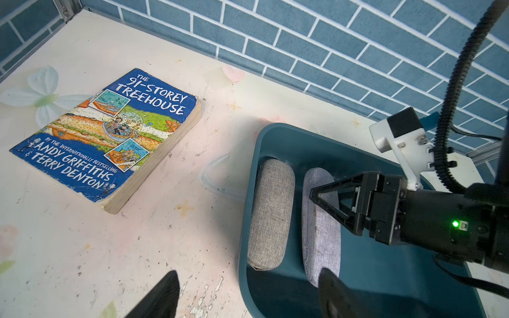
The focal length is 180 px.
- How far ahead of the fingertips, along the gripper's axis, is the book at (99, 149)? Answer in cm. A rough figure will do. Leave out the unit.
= 15
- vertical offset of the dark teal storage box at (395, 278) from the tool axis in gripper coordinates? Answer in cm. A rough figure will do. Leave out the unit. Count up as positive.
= -20
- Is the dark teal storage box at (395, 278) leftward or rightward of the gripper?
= right
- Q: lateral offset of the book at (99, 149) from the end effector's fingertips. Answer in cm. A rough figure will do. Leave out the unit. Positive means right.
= -19
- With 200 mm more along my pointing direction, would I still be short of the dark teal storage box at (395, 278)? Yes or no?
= no
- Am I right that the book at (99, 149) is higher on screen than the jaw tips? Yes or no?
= yes
